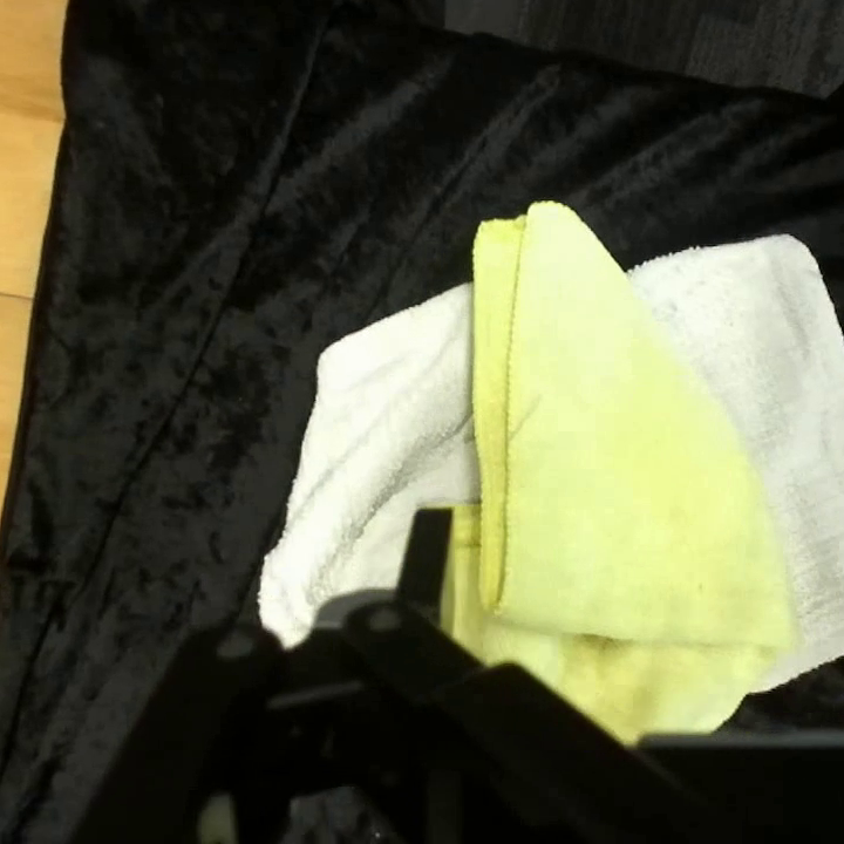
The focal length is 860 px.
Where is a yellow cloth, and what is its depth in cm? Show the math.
Position in the image: (619, 578)
Edges: (480, 463), (761, 487)
Span in pixels = √((761 − 480)² + (487 − 463)²) = 282 px
Actual span ≈ 11.2 cm
Distance = focal length × actual span ÷ span in pixels = 860 × 11.2 ÷ 282 = 34.2 cm
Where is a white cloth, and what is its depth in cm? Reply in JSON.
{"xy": [739, 300], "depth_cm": 35.5}
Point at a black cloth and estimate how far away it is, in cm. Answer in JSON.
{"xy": [300, 142], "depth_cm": 36.8}
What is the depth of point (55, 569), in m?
0.368
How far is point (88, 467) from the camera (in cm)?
36.8
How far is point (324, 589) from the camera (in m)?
0.338
